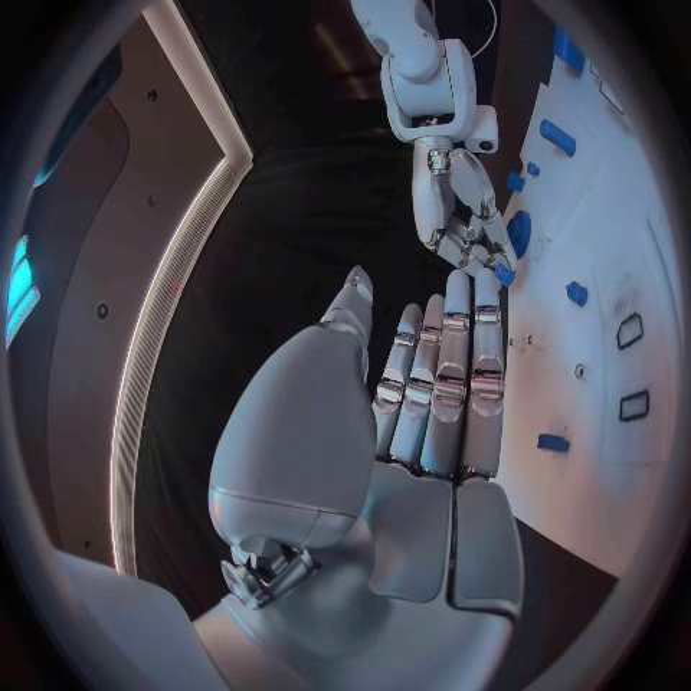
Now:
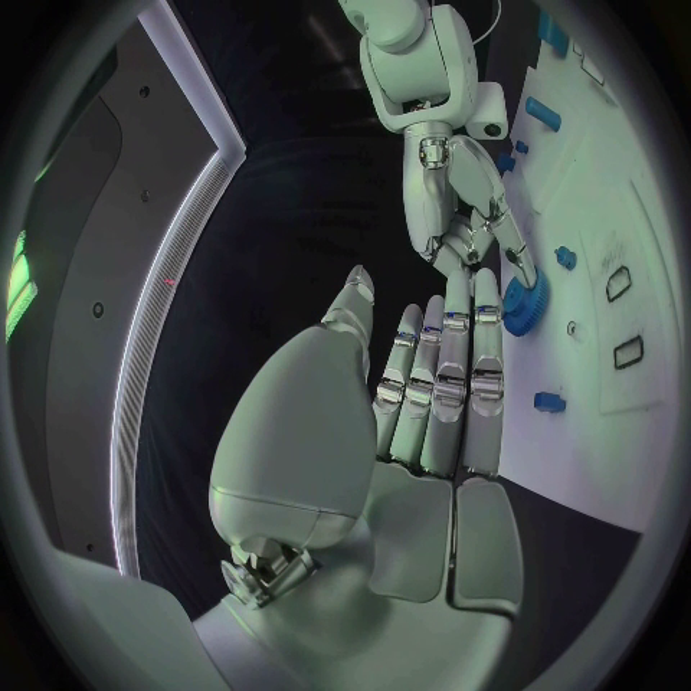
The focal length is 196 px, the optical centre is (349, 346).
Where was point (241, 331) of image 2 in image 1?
[243, 339]
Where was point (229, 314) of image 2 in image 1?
[232, 321]
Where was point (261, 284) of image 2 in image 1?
[264, 293]
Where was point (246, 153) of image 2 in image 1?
[253, 160]
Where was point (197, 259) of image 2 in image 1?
[202, 264]
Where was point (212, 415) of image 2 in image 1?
[213, 421]
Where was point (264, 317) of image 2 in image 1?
[267, 326]
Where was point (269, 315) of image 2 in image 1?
[272, 325]
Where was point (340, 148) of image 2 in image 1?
[346, 158]
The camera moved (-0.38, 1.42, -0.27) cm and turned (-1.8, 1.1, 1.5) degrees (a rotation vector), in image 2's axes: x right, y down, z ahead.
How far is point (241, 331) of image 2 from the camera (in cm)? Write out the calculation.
Match in image 1: (243, 339)
Lens distortion: too large to triangulate
Depth by eye: about 68.4 cm
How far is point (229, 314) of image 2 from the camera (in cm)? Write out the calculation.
Match in image 1: (232, 321)
Lens distortion: too large to triangulate
Depth by eye: about 70.7 cm
